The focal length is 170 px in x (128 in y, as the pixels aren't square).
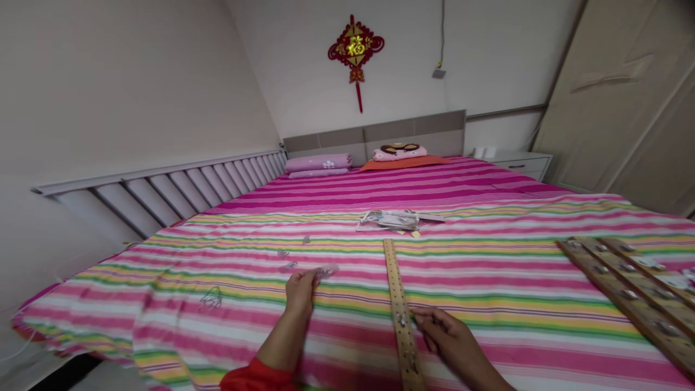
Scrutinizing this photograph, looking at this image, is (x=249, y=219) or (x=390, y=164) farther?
(x=390, y=164)

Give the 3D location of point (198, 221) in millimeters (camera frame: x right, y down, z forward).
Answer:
(-848, 191, 1020)

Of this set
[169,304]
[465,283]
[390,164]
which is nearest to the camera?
[465,283]

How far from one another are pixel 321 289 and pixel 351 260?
0.134 m

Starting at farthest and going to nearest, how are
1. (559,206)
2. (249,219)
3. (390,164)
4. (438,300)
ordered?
1. (390,164)
2. (249,219)
3. (559,206)
4. (438,300)

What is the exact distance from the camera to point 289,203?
3.635ft

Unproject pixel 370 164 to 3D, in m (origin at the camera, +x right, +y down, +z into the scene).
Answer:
(0.301, -0.438, 1.687)

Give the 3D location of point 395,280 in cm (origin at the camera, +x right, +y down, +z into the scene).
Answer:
(14.0, 27.6, 42.6)

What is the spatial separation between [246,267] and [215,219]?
629 millimetres

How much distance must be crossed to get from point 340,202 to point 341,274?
589 millimetres

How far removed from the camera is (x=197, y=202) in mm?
1230

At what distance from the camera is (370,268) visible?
1.606ft

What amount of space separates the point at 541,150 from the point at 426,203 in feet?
7.170

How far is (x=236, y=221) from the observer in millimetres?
962

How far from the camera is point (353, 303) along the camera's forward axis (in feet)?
1.294

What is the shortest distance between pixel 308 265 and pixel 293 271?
0.162 feet

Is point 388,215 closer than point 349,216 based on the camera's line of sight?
Yes

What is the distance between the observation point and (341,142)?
2023 mm

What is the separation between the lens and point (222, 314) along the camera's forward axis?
0.426m

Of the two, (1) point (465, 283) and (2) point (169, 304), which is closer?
(1) point (465, 283)

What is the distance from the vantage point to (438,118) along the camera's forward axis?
1765 mm

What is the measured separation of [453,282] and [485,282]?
0.231ft

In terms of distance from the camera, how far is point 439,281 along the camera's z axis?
42.6cm
